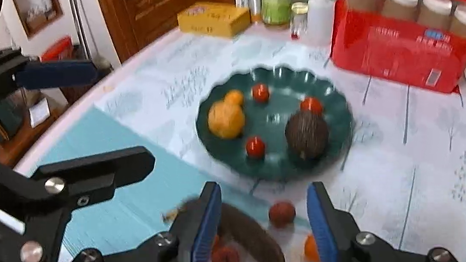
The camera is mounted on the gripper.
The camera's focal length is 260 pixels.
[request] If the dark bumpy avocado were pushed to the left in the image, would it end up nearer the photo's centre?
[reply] Yes
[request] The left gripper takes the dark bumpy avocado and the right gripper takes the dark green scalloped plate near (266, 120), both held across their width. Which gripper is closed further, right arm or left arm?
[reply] Left arm
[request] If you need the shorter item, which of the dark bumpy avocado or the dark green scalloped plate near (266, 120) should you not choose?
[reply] The dark green scalloped plate
